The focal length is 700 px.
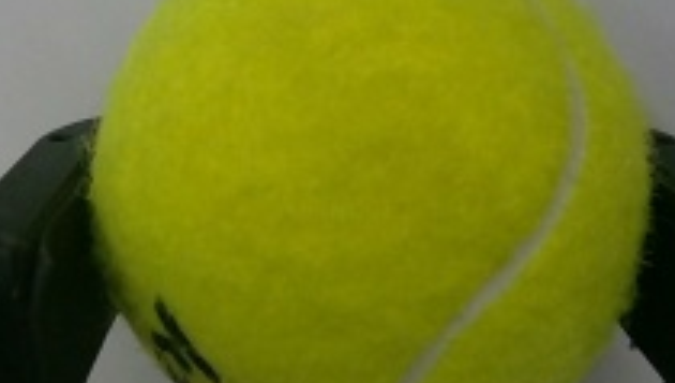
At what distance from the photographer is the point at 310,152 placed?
0.06 meters

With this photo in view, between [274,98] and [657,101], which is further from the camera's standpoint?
[657,101]

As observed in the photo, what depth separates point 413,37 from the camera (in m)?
0.06

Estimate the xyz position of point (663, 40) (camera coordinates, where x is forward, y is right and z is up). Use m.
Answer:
(0.125, 0.058, 0.027)

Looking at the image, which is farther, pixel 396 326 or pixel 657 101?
pixel 657 101

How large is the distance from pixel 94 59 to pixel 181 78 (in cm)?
7.2

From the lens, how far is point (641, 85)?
0.12 metres

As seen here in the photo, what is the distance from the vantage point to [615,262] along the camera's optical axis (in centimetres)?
7.2

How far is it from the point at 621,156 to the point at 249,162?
37mm

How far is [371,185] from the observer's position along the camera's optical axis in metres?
0.06

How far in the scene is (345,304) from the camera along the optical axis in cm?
6.4

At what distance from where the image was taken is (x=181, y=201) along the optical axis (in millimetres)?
65

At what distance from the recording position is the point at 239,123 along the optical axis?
0.204ft

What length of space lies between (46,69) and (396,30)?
0.294 ft

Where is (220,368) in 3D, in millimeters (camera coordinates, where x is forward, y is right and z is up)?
(68, -11, -17)

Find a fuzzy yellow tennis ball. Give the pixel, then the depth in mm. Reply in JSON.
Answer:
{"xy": [371, 185], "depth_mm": 62}

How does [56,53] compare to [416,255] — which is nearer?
[416,255]

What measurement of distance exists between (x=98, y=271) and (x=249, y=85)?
0.113 feet
